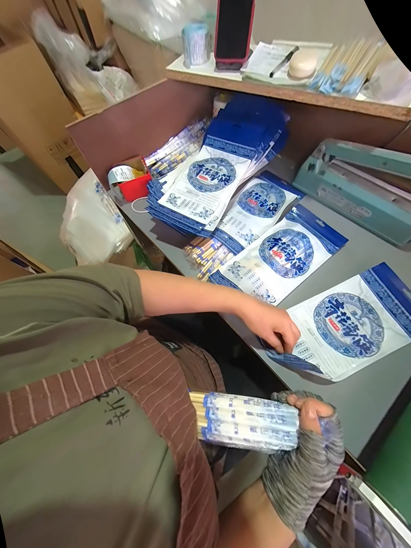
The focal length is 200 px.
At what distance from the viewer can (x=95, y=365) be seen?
0.183m

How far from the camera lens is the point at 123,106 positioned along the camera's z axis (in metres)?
0.482

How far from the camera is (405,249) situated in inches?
17.60

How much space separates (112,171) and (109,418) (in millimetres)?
587

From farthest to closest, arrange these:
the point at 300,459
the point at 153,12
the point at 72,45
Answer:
the point at 72,45
the point at 153,12
the point at 300,459

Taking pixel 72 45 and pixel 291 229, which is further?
pixel 72 45

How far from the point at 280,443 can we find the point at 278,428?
17 mm

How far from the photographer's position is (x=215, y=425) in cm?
26.8

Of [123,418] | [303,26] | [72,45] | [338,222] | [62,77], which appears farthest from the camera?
[62,77]

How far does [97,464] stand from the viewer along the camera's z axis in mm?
153

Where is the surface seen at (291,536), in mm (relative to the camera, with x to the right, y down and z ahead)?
(95, 291, 217)

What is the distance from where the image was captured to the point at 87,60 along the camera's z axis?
1.040 m

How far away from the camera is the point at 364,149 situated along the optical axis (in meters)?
0.417

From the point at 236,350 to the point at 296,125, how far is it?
622 mm

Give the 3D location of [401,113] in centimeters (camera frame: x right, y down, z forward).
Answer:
(37.0, -30.4, 36.9)

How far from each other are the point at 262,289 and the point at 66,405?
0.349 meters

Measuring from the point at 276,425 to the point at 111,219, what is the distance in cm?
85.3

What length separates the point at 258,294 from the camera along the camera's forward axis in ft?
1.332

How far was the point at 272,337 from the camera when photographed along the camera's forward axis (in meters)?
0.349

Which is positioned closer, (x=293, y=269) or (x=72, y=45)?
(x=293, y=269)

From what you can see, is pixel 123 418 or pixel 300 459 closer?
pixel 123 418

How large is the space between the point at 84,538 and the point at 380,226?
658 mm

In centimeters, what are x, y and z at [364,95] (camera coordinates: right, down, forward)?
(31.9, -35.7, 39.1)
